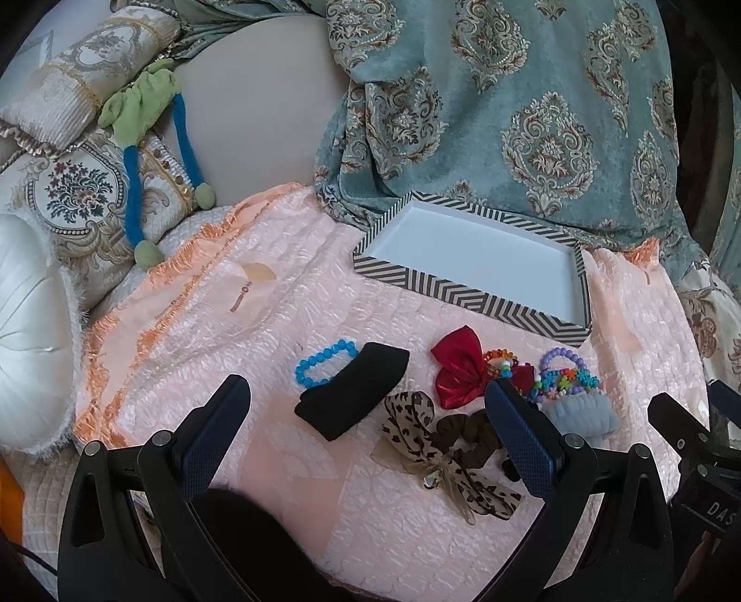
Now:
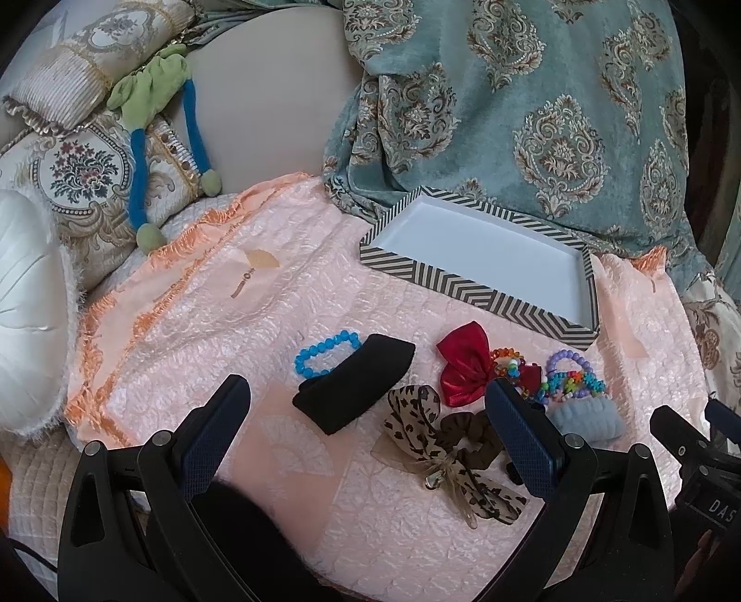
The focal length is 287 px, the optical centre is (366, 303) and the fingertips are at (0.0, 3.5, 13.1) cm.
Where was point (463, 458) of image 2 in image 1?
[459, 458]
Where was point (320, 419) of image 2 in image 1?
[321, 426]
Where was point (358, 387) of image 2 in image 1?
[356, 394]
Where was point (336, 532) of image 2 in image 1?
[342, 533]
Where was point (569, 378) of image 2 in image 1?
[563, 375]
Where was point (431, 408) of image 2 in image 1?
[426, 412]
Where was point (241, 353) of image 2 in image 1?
[243, 366]
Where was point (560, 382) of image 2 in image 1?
[553, 380]
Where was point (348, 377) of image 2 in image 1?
[347, 385]
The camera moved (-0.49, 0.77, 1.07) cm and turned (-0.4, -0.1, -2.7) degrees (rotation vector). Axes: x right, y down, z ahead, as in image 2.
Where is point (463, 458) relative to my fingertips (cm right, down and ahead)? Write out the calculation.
In image 1: (459, 458)
Lens distortion: too large to triangulate
Depth by eye ≈ 17.9 cm
Right of the camera ≈ 7.1 cm
Down from the camera ≈ 11.4 cm
From the fingertips = (right, down, depth) - fingertips = (7.1, 11.4, 17.9) - (0.0, 3.5, 13.1) = (7.1, 7.9, 4.8) cm
Would closing now pinch that exact spot? no
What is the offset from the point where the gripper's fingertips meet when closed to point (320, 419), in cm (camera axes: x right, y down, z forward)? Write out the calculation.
In image 1: (321, 426)
Lens distortion: small
Corrected for the turn = (321, 426) rotated by (0.4, 0.1, 2.7) degrees = (316, 421)
Shift in x = 316 - 320 = -4 px, too small to triangulate
Depth by eye ≈ 20.3 cm
Right of the camera ≈ -3.6 cm
Down from the camera ≈ 8.8 cm
From the fingertips = (right, down, depth) - fingertips = (-3.6, 8.8, 20.3) - (0.0, 3.5, 13.1) = (-3.6, 5.3, 7.2) cm
Would closing now pinch that exact spot? no
